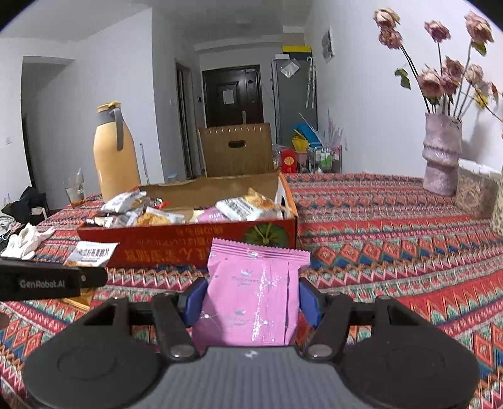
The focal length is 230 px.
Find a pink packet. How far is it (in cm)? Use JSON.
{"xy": [251, 298], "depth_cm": 12.6}
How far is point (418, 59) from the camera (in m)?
0.580
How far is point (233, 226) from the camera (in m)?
0.272
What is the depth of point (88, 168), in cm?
272.6
